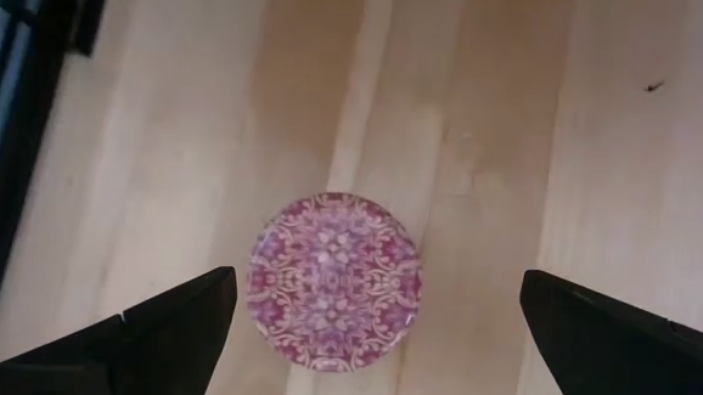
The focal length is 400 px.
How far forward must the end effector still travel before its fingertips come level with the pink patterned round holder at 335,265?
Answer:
2.5 centimeters
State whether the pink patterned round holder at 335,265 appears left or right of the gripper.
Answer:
left
